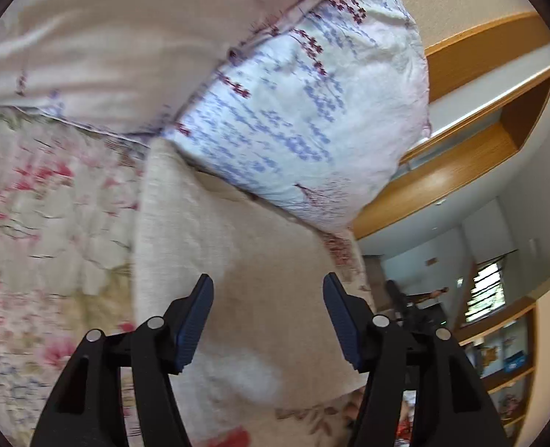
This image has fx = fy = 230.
Camera distance of the surface at (219, 152)? Give it in metres. Round it. Tell me briefly.
Estimated at 0.21 m.
What is the distance between the camera and the surface at (332, 237)? Give it in metres. Round it. Tell me briefly.
I'd estimate 0.47 m.
Need to know the nearer one: the surface at (130, 382) or the surface at (114, 310). Tell me briefly.
The surface at (130, 382), it seems.
